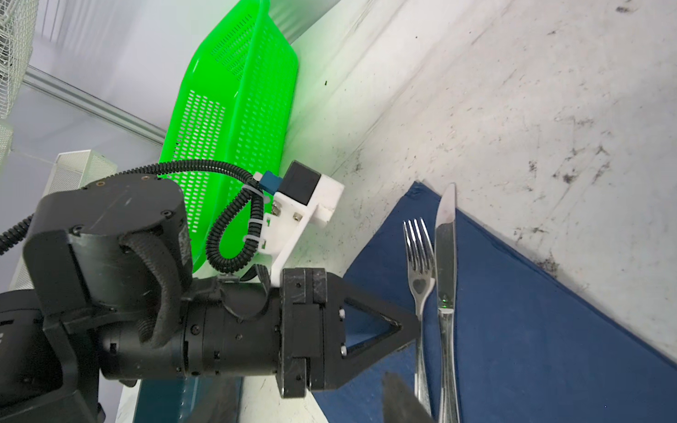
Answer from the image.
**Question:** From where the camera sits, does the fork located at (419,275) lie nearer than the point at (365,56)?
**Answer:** yep

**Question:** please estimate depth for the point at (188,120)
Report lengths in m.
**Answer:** 0.536 m

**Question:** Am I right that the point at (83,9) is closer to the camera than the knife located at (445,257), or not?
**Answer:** nope

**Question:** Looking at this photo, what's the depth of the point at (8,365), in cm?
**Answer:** 13.2 cm

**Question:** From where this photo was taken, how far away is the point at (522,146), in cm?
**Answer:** 23.6 cm

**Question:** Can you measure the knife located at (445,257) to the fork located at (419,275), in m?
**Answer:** 0.024 m

